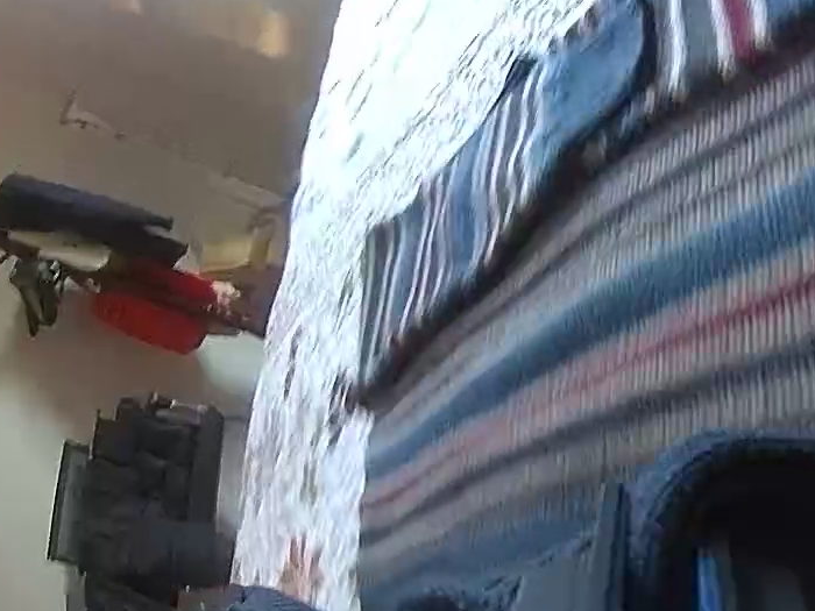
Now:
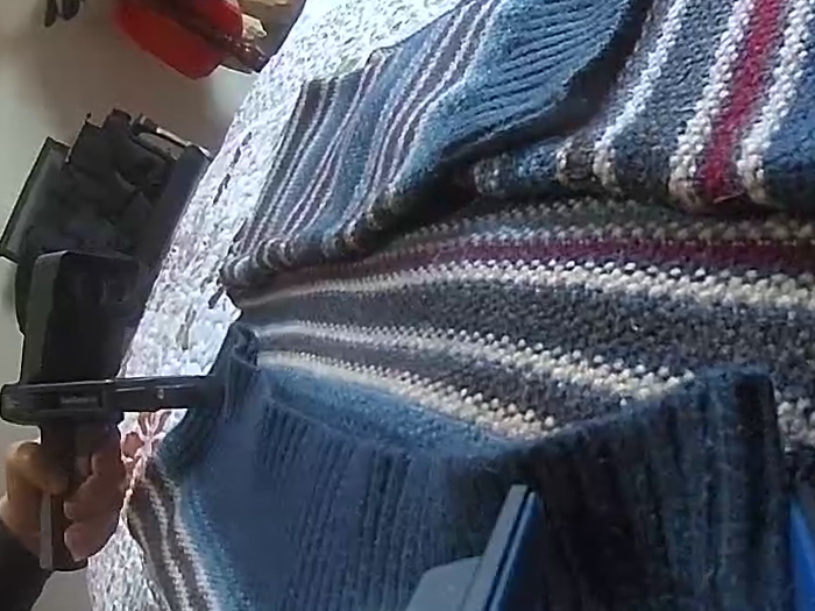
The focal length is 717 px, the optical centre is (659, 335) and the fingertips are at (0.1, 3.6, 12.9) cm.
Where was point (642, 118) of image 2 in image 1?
[688, 55]
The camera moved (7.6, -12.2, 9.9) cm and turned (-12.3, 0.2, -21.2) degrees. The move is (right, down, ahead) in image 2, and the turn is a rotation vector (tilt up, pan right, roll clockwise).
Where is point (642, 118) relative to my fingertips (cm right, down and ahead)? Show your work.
Match in image 1: (688, 55)
Lens distortion: too large to triangulate
Depth ≈ 18.9 cm
Right of the camera ≈ -0.5 cm
Down from the camera ≈ -5.9 cm
Offset = (right, down, depth) − fingertips = (-0.5, -5.9, 18.9) − (0.1, 3.6, 12.9) = (-0.6, -9.5, 6.0) cm
Between the fingers? no
